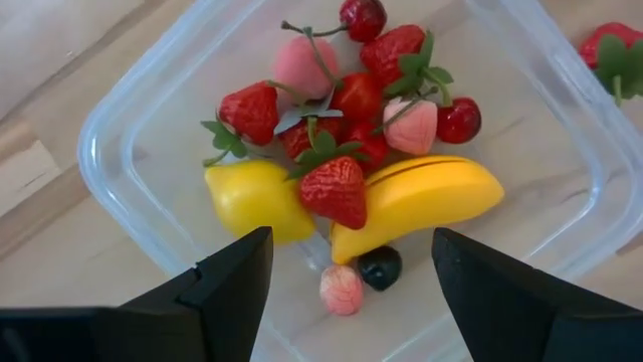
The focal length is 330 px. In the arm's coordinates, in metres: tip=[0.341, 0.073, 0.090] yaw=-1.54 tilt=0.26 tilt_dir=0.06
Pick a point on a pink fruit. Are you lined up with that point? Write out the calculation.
Pink fruit: at (297, 70)
Going straight down, the gripper lands at: (347, 217)
Error right in the picture ≈ -0.025 m
Error up in the picture ≈ 0.073 m
Picture right, in the arm's axes = (cos(yaw), sin(yaw)) = (cos(-1.54), sin(-1.54)) = (0.031, -1.000)
Picture up, in the arm's axes = (-sin(yaw), cos(yaw)) = (1.000, 0.031)
Move = error right × picture right + error up × picture up = -0.025 × (0.031, -1.000) + 0.073 × (1.000, 0.031) = (0.072, 0.027) m
New position = tip + move = (0.341, 0.073) + (0.072, 0.027) = (0.413, 0.100) m
Distance to move = √(0.072² + 0.027²) = 0.077 m
Lined up (within 0.02 m)? 0.077 ≥ 0.02, so no
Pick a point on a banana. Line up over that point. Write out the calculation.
Banana: at (432, 191)
Going straight down, the gripper lands at: (347, 217)
Error right in the picture ≈ 0.042 m
Error up in the picture ≈ 0.011 m
Picture right, in the arm's axes = (cos(yaw), sin(yaw)) = (cos(-1.54), sin(-1.54)) = (0.031, -1.000)
Picture up, in the arm's axes = (-sin(yaw), cos(yaw)) = (1.000, 0.031)
Move = error right × picture right + error up × picture up = 0.042 × (0.031, -1.000) + 0.011 × (1.000, 0.031) = (0.012, -0.042) m
New position = tip + move = (0.341, 0.073) + (0.012, -0.042) = (0.353, 0.031) m
Distance to move = √(0.012² + (-0.042)²) = 0.044 m
Lined up before moving (within 0.02 m)? 0.044 ≥ 0.02, so no
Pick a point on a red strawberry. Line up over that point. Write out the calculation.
Red strawberry: at (332, 186)
Going straight down, the gripper lands at: (347, 217)
Error right in the picture ≈ -0.008 m
Error up in the picture ≈ 0.014 m
Picture right, in the arm's axes = (cos(yaw), sin(yaw)) = (cos(-1.54), sin(-1.54)) = (0.031, -1.000)
Picture up, in the arm's axes = (-sin(yaw), cos(yaw)) = (1.000, 0.031)
Move = error right × picture right + error up × picture up = -0.008 × (0.031, -1.000) + 0.014 × (1.000, 0.031) = (0.014, 0.008) m
New position = tip + move = (0.341, 0.073) + (0.014, 0.008) = (0.355, 0.081) m
Distance to move = √(0.014² + 0.008²) = 0.016 m
Lined up before moving (within 0.02 m)? 0.016 < 0.02, so yes
